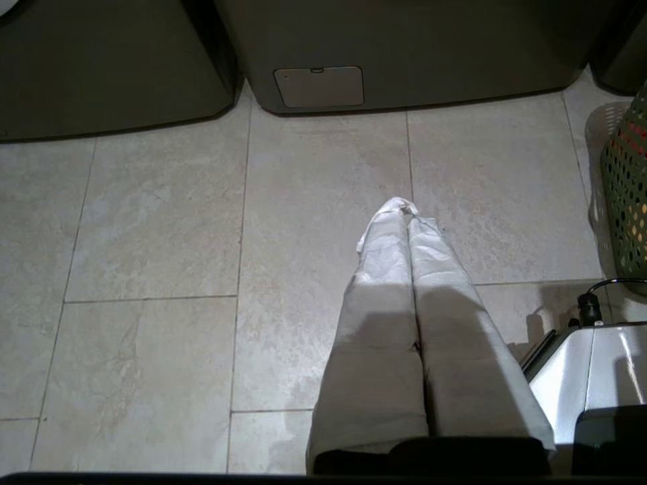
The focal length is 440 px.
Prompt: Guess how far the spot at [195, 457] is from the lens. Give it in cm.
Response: approximately 75.3 cm

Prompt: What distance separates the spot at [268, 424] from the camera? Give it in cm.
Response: approximately 75.6 cm

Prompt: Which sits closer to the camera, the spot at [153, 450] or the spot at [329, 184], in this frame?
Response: the spot at [153, 450]

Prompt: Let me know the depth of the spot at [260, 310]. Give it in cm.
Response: approximately 82.9 cm

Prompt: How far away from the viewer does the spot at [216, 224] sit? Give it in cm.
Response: approximately 90.0 cm

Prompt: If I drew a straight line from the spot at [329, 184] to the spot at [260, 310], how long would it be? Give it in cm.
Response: approximately 28.6 cm

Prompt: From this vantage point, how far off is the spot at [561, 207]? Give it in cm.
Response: approximately 83.1 cm

